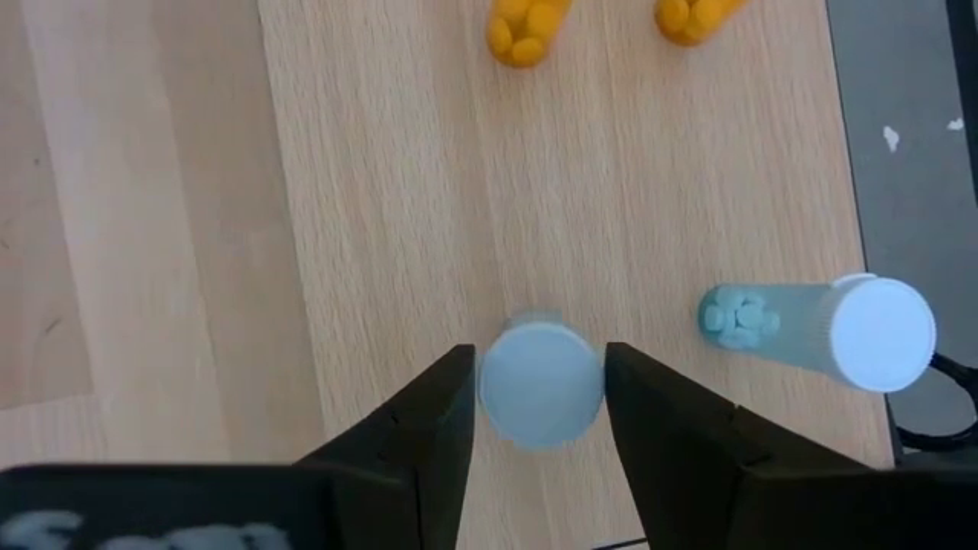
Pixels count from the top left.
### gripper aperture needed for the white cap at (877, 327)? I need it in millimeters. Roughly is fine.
27 millimeters

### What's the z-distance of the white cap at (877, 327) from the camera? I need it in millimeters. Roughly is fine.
114 millimeters

